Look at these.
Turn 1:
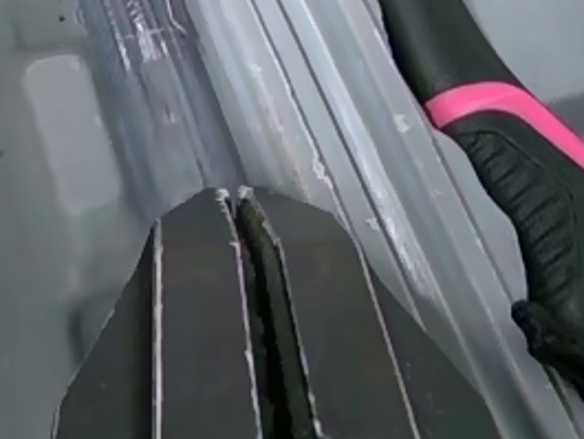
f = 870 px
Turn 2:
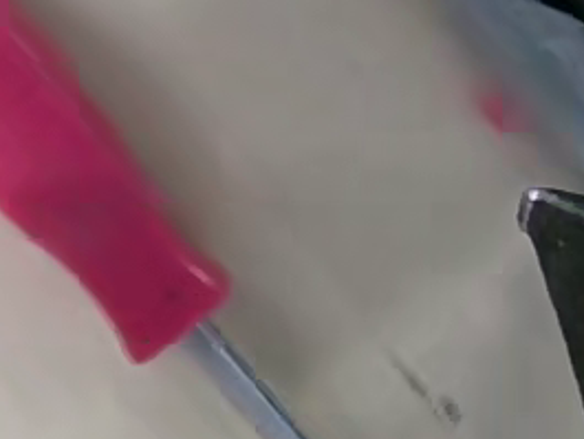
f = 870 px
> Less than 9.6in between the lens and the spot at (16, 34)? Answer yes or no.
Yes.
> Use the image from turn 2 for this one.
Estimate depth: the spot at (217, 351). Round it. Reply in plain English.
Roughly 5in from the viewpoint.
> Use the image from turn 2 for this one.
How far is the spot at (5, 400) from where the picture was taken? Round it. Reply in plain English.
The spot at (5, 400) sits about 5in away.
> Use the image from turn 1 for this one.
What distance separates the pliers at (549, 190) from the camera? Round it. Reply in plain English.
Roughly 4in from the viewpoint.
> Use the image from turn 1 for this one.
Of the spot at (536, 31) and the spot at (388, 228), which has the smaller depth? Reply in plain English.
Closer: the spot at (388, 228)
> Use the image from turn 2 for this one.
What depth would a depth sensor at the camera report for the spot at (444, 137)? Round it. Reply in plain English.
Close to 5in.
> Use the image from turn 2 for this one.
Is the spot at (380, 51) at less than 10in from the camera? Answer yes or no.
Yes.
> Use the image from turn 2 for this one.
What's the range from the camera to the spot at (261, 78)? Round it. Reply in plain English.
5in from the camera.
